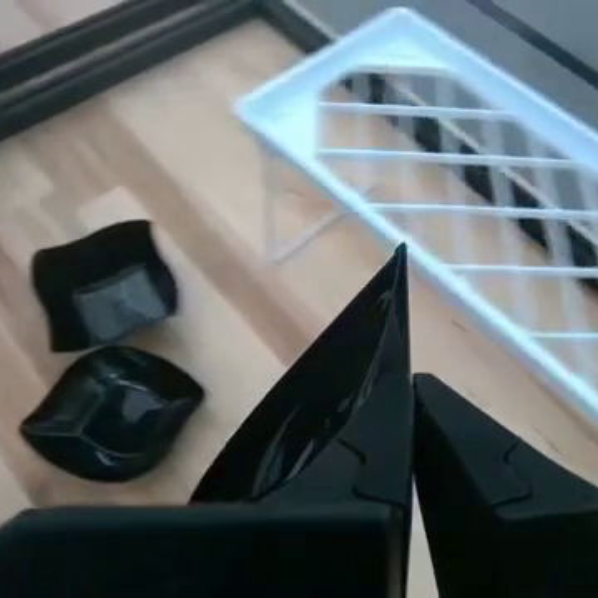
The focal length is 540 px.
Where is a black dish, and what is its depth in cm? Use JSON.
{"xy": [102, 429], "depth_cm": 32.2}
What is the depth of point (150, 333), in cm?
37.6
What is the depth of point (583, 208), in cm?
29.3
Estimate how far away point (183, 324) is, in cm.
38.1
